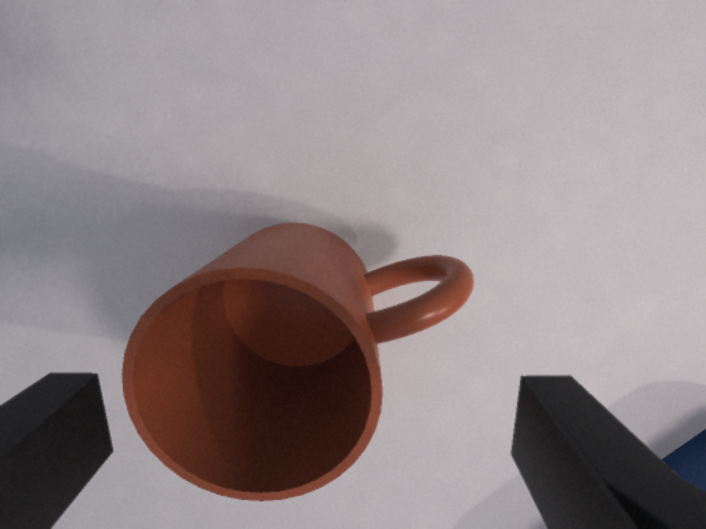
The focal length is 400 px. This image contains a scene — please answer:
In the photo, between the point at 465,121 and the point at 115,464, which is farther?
the point at 115,464

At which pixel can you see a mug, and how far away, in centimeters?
[275, 360], 19.4 centimeters

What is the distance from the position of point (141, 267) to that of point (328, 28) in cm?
13.4

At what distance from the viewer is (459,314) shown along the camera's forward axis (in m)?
0.191

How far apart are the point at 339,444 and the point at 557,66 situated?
167 mm

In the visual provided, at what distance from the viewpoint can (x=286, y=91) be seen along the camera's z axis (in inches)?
6.61

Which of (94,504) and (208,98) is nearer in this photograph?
(208,98)

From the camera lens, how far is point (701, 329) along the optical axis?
0.191 meters

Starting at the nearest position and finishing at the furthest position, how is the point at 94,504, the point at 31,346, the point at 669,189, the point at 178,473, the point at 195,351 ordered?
the point at 178,473 < the point at 195,351 < the point at 669,189 < the point at 31,346 < the point at 94,504

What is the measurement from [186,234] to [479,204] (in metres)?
0.132

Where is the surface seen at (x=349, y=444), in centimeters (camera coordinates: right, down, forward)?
(-0.1, 5.3, 12.0)

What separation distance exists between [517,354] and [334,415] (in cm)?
10.1

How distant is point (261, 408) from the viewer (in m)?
0.158

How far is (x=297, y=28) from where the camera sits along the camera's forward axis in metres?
0.162

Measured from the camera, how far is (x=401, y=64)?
0.165m

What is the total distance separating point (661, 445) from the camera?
8.15 inches

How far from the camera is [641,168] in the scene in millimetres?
174

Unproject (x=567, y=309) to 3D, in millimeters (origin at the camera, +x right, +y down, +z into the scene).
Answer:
(101, 21, 190)
